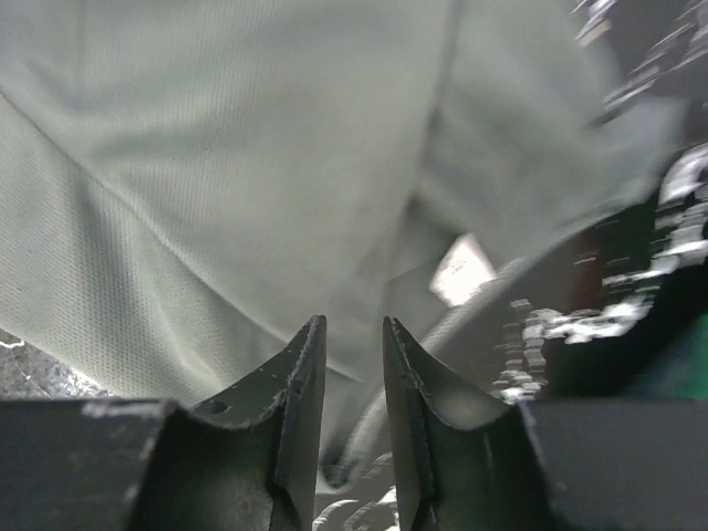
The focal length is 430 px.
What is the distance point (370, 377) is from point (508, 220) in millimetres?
92

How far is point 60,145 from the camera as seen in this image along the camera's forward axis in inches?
5.47

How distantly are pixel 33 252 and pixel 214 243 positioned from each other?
6.0 centimetres

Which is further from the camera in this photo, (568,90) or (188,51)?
(568,90)

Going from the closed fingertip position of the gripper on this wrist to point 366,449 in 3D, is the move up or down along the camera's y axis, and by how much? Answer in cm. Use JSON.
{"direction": "down", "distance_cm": 6.6}

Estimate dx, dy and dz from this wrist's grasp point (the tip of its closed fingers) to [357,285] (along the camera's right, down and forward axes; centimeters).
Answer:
(0.2, -1.3, 2.8)

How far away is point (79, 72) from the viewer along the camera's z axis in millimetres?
135

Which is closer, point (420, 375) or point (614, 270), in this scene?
point (420, 375)

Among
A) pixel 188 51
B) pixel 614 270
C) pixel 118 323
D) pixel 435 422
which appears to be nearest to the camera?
pixel 435 422

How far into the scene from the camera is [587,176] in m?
0.19

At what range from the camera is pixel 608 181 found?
19.4 centimetres

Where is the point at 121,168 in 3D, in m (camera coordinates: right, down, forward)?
(-0.080, -0.034, 0.145)

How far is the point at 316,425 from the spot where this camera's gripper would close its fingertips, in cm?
4.2

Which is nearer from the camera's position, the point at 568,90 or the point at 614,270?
the point at 568,90

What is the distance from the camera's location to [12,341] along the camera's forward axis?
0.506 feet

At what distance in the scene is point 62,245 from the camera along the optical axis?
0.15 metres

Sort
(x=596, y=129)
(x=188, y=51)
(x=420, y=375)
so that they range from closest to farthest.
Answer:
1. (x=420, y=375)
2. (x=188, y=51)
3. (x=596, y=129)

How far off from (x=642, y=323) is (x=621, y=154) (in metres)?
0.09

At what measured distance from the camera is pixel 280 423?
6.7cm

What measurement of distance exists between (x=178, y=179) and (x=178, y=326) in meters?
0.06

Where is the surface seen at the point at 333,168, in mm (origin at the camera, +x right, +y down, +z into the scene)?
(-9, -38, 162)

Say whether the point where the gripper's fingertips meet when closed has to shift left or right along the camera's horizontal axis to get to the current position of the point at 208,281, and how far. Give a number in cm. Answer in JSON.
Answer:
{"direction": "left", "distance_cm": 5.4}

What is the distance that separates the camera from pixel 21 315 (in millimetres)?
152

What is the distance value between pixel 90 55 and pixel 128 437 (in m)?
0.14

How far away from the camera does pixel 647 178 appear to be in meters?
0.20

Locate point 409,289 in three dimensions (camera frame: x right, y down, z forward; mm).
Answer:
(22, 8, 185)

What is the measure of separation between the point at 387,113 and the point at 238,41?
0.186ft
